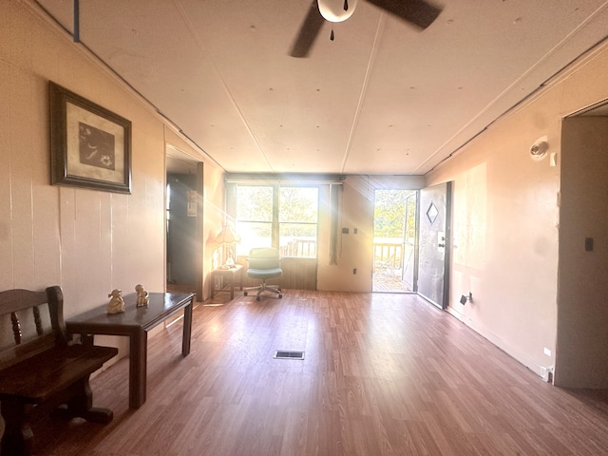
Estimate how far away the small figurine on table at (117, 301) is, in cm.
203.3
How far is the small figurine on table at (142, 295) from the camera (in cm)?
222.1
